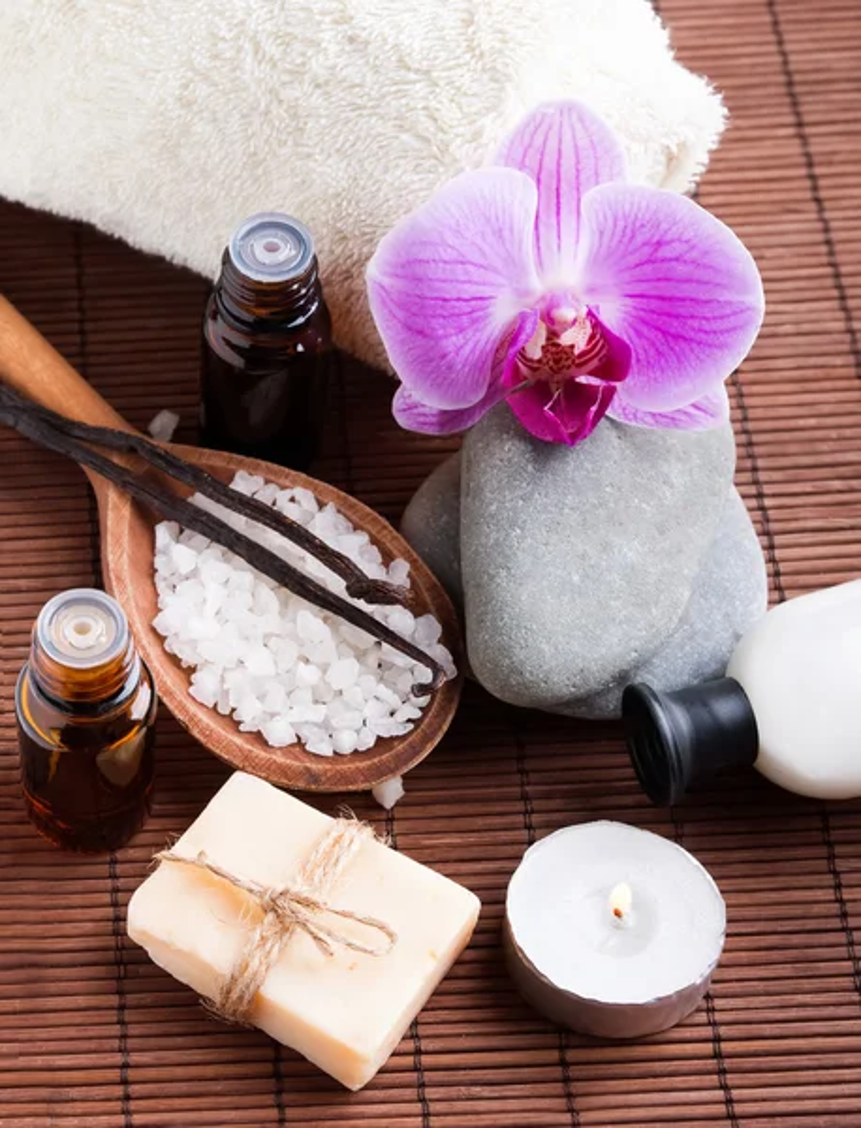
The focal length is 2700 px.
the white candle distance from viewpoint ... 47.3 cm.
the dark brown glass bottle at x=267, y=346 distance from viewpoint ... 50.0 cm.
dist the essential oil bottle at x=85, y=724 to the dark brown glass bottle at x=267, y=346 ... 8.2 cm.
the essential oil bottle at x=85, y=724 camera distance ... 46.5 cm.
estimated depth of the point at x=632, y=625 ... 49.5 cm.
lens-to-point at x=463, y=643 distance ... 50.9 cm.
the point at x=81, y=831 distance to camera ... 49.0 cm.
